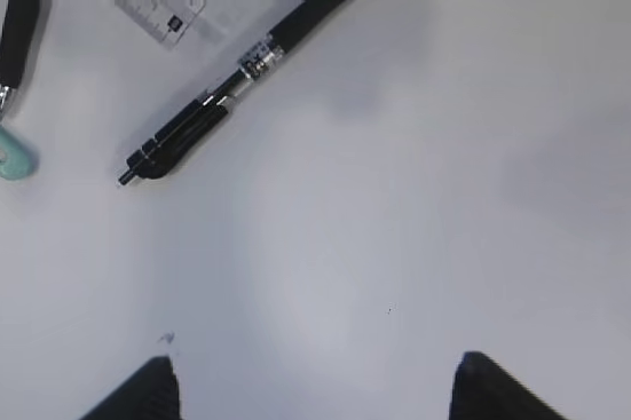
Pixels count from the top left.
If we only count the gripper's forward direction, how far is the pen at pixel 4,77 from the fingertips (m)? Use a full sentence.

The fingertips would draw level with the pen at pixel 4,77 after a forward move of 0.154 m.

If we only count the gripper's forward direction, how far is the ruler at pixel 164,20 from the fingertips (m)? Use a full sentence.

The fingertips would draw level with the ruler at pixel 164,20 after a forward move of 0.149 m.

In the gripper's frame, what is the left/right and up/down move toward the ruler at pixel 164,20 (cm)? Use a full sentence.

To line the gripper up with the ruler at pixel 164,20 in its own frame, it should move 5.7 cm to the left and 6.5 cm up.

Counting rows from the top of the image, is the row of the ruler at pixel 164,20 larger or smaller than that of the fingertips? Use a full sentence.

The row number is smaller for the ruler at pixel 164,20.

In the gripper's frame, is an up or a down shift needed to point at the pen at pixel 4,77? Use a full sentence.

For pointing at the pen at pixel 4,77, the required vertical shift in the gripper's own frame is up.

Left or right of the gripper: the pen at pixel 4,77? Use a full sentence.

With respect to the fingers, the pen at pixel 4,77 is located on the left.

